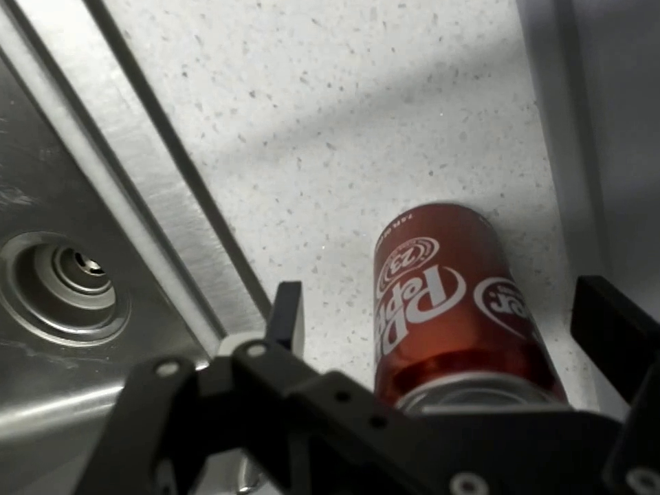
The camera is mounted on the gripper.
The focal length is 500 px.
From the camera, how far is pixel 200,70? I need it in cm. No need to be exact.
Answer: Around 20 centimeters
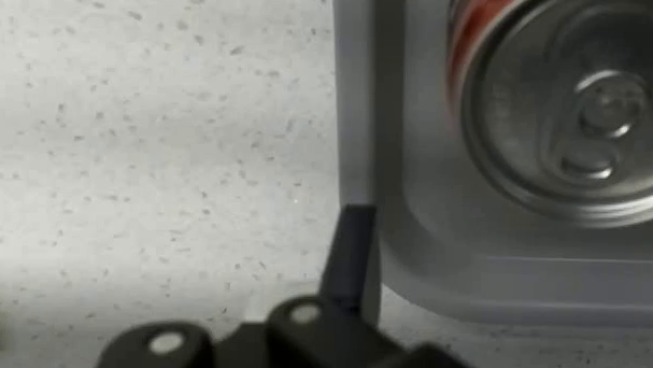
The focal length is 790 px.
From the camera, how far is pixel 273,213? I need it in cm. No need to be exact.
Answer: Around 29 centimeters
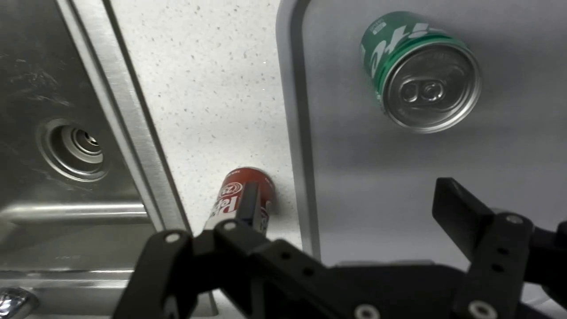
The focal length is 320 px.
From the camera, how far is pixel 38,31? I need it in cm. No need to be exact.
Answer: Around 42 centimeters
